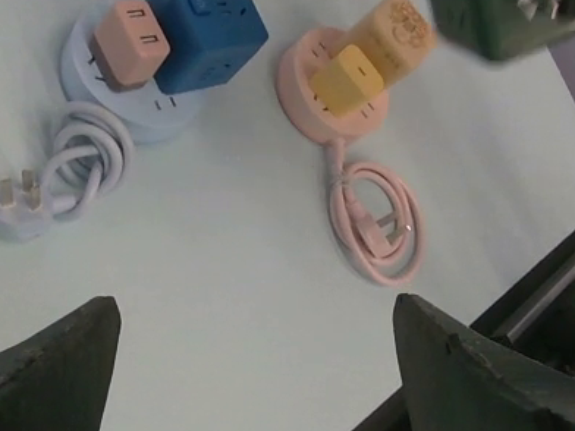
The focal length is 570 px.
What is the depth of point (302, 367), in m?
0.44
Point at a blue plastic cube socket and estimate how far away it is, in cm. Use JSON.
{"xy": [204, 9], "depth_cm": 35.9}
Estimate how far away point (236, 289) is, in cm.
42.7
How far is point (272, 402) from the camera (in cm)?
42.0
